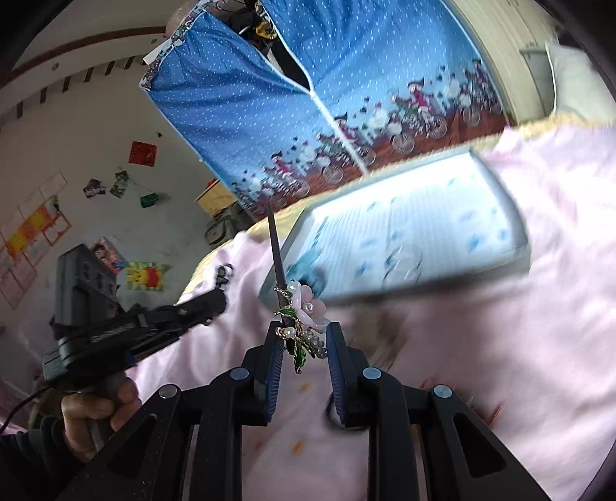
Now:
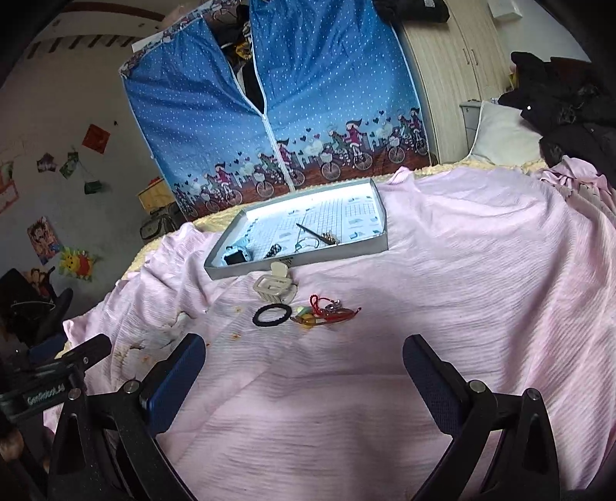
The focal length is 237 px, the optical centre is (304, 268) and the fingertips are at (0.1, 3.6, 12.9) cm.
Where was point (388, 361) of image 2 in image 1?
out of view
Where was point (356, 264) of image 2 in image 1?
[489, 305]
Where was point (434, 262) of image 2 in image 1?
[598, 302]
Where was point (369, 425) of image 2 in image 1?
out of view
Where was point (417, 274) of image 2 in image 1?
[579, 330]
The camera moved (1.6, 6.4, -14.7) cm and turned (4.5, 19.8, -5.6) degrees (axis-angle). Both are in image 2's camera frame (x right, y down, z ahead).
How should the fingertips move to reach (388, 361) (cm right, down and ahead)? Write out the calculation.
Same point in image 1: out of view, so can't triangulate
Depth by eye ≈ 19.6 cm
Right of the camera ≈ 7.7 cm
Down from the camera ≈ 8.5 cm
Offset = (right, down, depth) - fingertips = (7.7, 8.5, 19.6) - (0.1, 3.6, 12.9) = (7.6, 4.9, 6.7) cm
If I closed now, would that point be between the fingertips? no
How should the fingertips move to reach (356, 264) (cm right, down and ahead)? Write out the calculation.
Same point in image 1: (489, 305)
Lens distortion: too large to triangulate
Depth by eye ≈ 33.7 cm
Right of the camera ≈ 7.6 cm
Down from the camera ≈ -0.7 cm
Offset = (right, down, depth) - fingertips = (7.6, -0.7, 33.7) - (0.1, 3.6, 12.9) = (7.5, -4.3, 20.8) cm
If I closed now, would that point be between the fingertips? no
